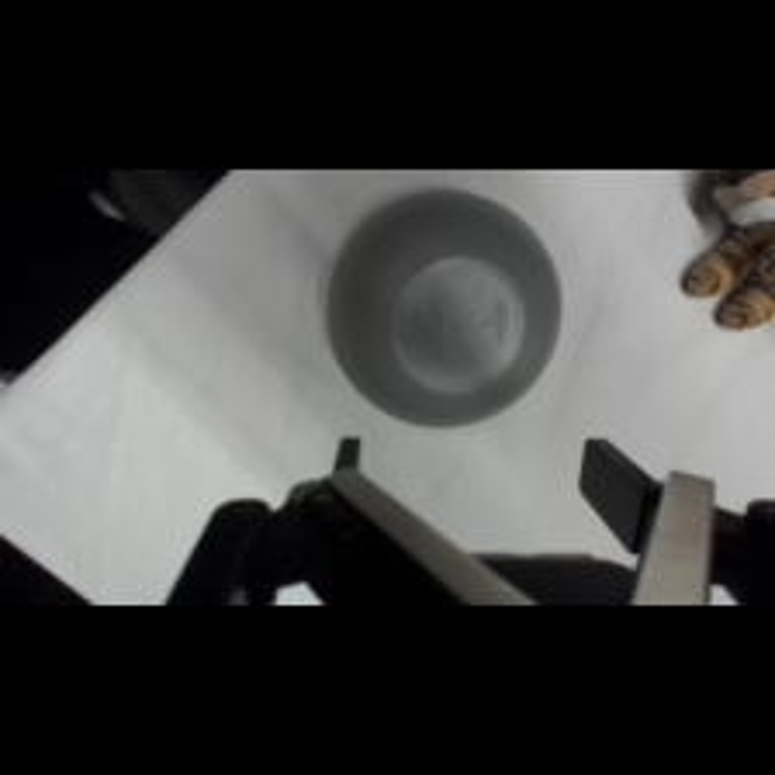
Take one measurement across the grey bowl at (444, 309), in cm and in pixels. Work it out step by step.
Real size ≈ 15.4 cm
Edge pixels: (330, 309), (558, 309)
Size in the image = 558 − 330 = 228 px
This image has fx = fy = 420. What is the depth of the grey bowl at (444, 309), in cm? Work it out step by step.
Distance from the camera = focal length × real size ÷ size in the image = 420 × 15.4 ÷ 228 = 28.4 cm
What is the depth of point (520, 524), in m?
0.375
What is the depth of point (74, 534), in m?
0.360
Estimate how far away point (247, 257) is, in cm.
30.3
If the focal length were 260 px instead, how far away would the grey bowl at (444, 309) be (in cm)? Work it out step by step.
Distance from the camera = focal length × real size ÷ size in the image = 260 × 15.4 ÷ 228 = 17.6 cm
